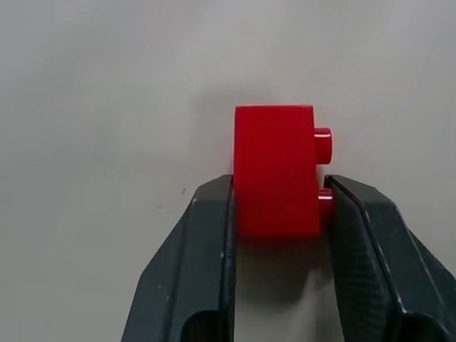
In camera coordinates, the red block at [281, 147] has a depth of 9 cm.
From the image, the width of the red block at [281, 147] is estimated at 2 cm.
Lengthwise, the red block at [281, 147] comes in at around 3 cm.
